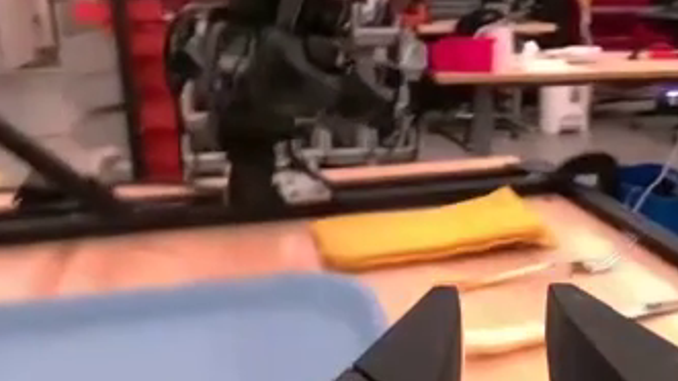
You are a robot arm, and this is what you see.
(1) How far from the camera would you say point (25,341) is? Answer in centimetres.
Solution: 50.5 cm, roughly.
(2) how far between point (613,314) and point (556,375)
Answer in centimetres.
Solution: Around 1.3 cm.
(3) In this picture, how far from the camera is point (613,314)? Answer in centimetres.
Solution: 8.7 cm.
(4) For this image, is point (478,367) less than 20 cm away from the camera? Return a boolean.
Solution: false
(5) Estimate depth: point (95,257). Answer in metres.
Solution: Approximately 0.653 m.
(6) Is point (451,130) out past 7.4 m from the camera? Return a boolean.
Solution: false
